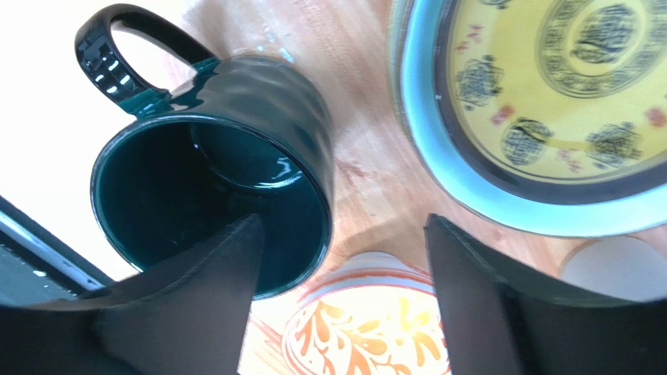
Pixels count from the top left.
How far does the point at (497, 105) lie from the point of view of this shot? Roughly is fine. Around 17 cm.
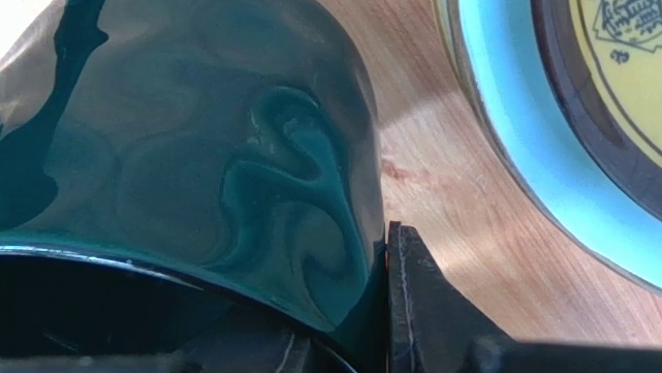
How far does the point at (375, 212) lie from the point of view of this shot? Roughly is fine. Around 12 cm.
